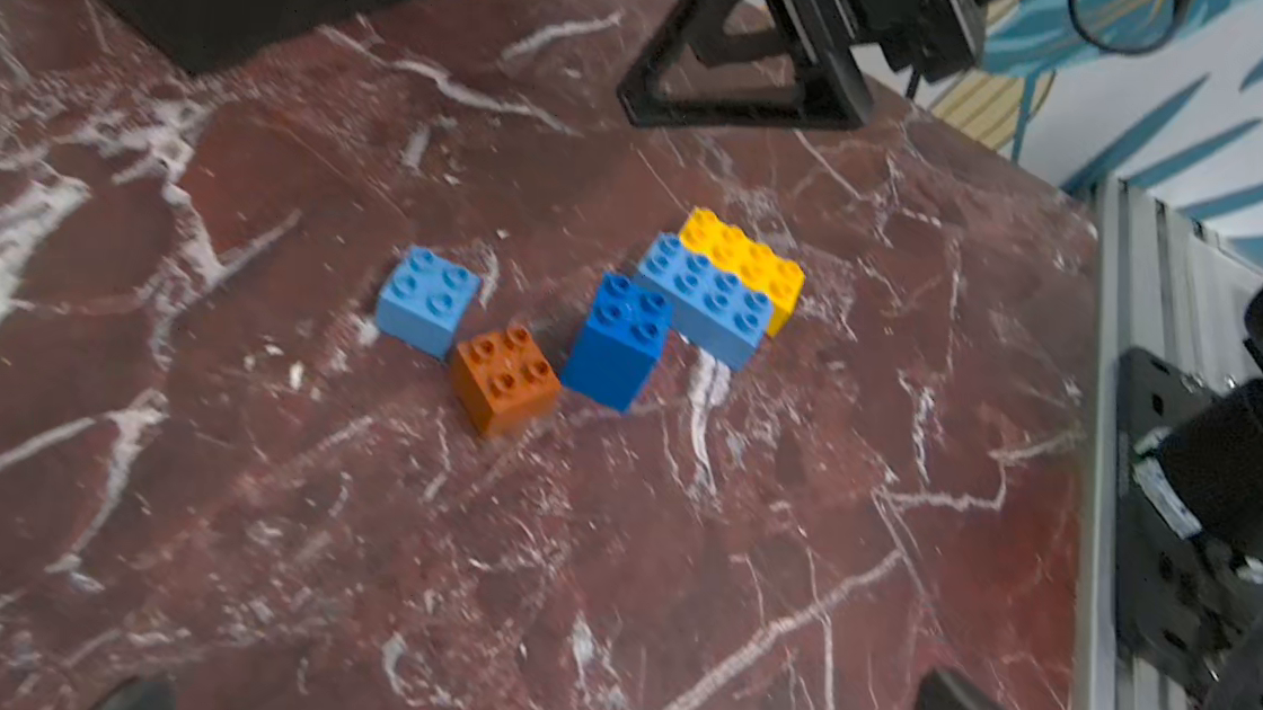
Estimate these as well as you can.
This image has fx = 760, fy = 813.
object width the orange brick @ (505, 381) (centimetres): 3.6
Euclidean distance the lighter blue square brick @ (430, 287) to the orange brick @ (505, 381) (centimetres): 5.0
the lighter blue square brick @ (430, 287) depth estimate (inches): 12.4
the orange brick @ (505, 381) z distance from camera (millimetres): 294
